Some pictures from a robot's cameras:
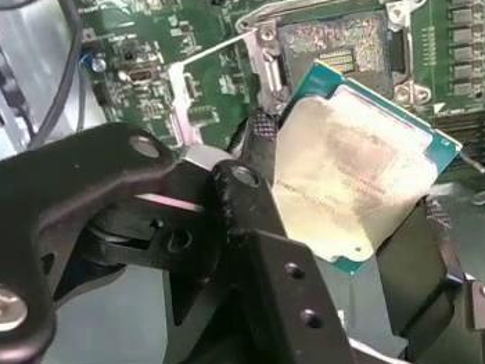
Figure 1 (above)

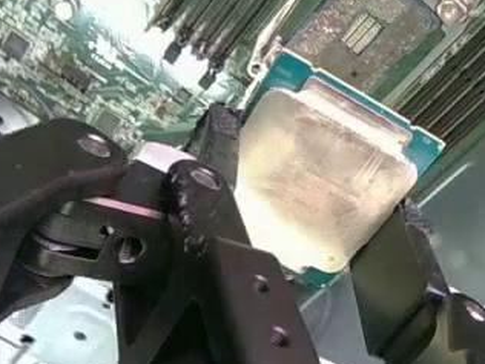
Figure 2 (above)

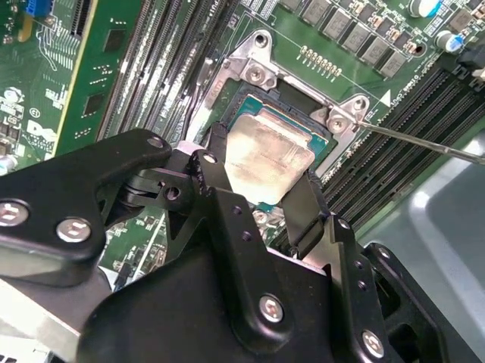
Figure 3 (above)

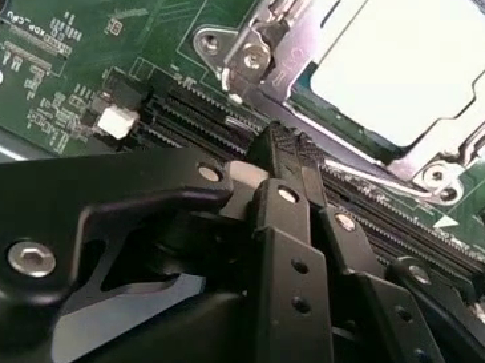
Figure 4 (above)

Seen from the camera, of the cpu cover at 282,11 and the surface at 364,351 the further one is the cpu cover at 282,11.
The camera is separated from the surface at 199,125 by 17 cm.
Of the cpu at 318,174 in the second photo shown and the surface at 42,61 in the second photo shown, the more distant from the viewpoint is the surface at 42,61 in the second photo shown.
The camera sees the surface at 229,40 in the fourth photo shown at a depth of 15 cm.
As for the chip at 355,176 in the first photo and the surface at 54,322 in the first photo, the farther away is the chip at 355,176 in the first photo.
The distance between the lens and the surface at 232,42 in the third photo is 13 cm.
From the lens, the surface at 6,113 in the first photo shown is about 27 cm away.
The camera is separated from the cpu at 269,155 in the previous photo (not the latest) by 14 cm.
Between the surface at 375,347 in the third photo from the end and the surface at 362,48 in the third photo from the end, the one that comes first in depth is the surface at 375,347 in the third photo from the end.
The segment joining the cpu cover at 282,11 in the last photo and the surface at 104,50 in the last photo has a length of 5 cm.
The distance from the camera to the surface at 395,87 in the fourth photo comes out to 15 cm.
